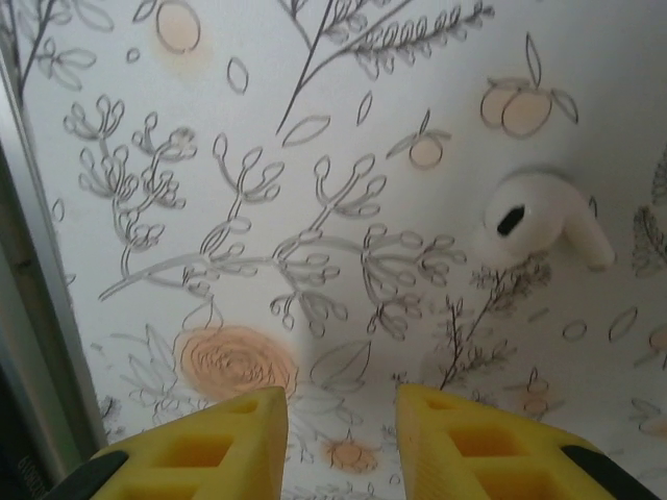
<question>Would you say the metal rail at (31, 314) is less than 0.05 meters from the gripper's fingertips?
(A) Yes (B) No</question>
<answer>B</answer>
